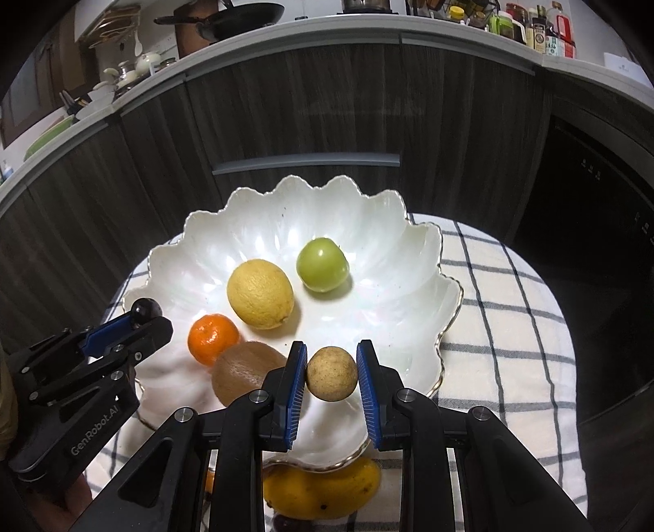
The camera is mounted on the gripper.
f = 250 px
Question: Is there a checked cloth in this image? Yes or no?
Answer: yes

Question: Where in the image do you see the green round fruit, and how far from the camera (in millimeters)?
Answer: <323, 264>, 213 mm

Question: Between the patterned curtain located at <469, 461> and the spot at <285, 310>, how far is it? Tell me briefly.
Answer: I don't see the patterned curtain anywhere in the frame.

